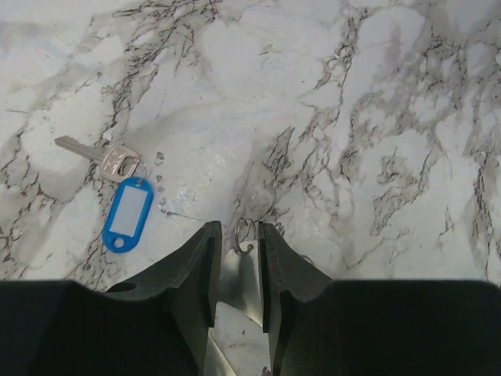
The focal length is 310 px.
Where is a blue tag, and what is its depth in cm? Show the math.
Position in the image: (124, 225)
Endpoints: (115, 252), (140, 178)
Size in pixels = sqrt((140 - 115)^2 + (252 - 178)^2) = 78 px
True size: about 4.9 cm
Distance = focal length * true size / size in pixels = 310 * 4.9 / 78 = 19.5 cm
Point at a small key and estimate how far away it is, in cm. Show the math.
Position in the image: (112, 160)
Endpoints: (55, 142), (135, 169)
Size in pixels = sqrt((135 - 55)^2 + (169 - 142)^2) = 84 px
True size: about 5.3 cm
Distance = focal length * true size / size in pixels = 310 * 5.3 / 84 = 19.6 cm
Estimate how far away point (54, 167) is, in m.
0.193
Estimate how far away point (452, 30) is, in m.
0.289
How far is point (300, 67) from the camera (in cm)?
24.6
